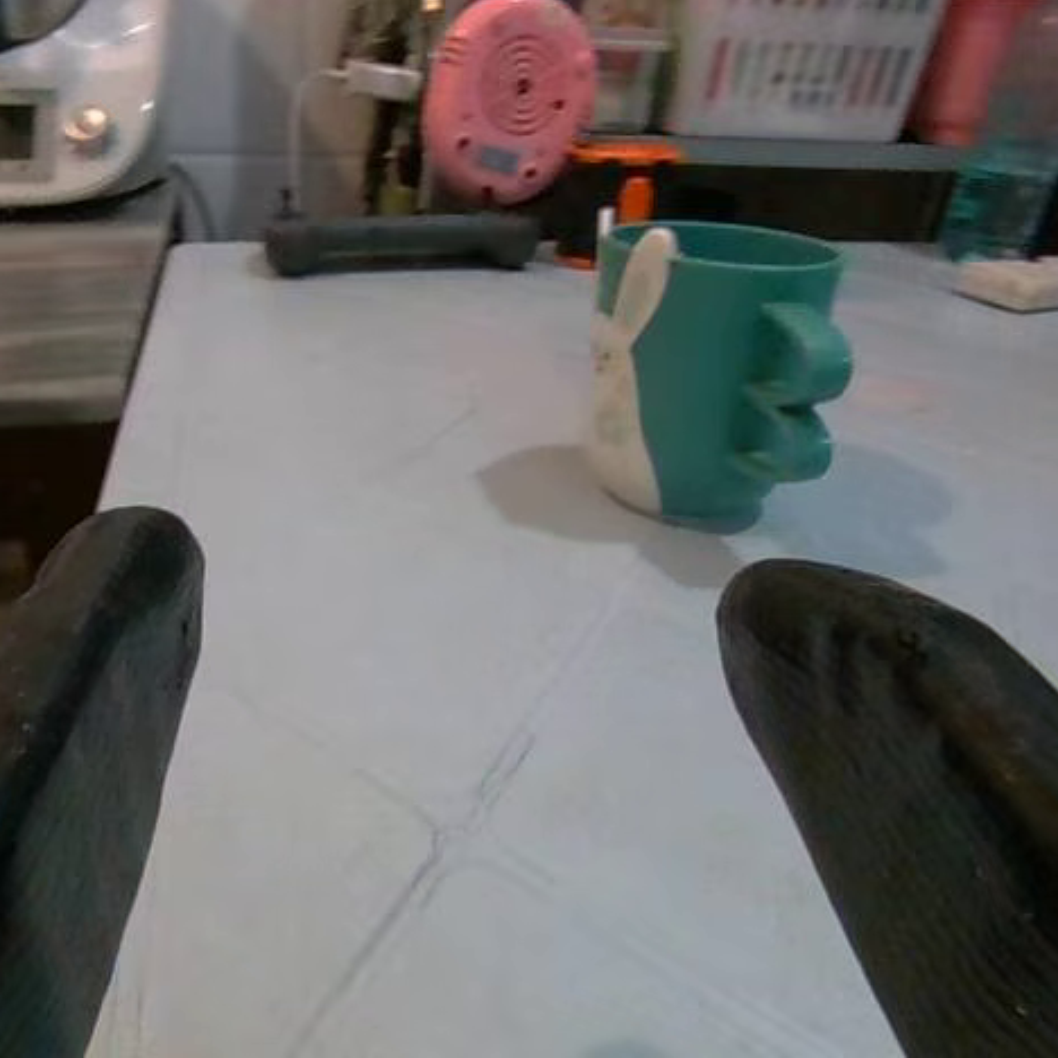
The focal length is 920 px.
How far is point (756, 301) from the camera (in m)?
0.28
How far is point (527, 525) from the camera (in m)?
0.33
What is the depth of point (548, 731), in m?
0.23
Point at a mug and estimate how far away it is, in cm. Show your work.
Pixel: (708, 367)
Opposite edges: (594, 369), (847, 386)
Size in pixels = sqrt((847 - 594)**2 + (386 - 369)**2) = 254 px
Real size ~ 8.4 cm
Distance = focal length * real size / size in pixels = 920 * 8.4 / 254 = 30.4 cm
